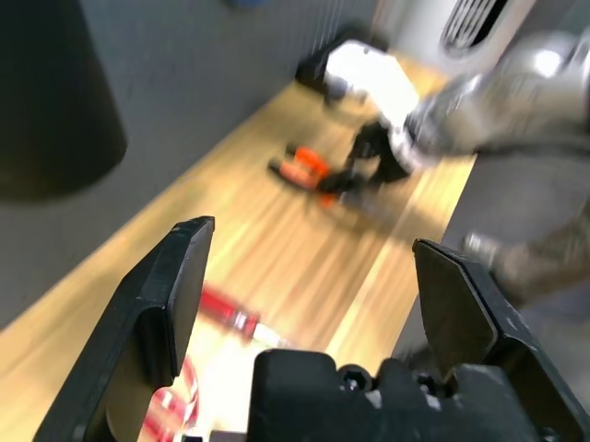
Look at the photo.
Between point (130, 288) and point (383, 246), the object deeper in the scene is point (383, 246).
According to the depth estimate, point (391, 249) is 38.7 centimetres from the camera.
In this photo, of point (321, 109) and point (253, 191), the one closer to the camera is point (253, 191).
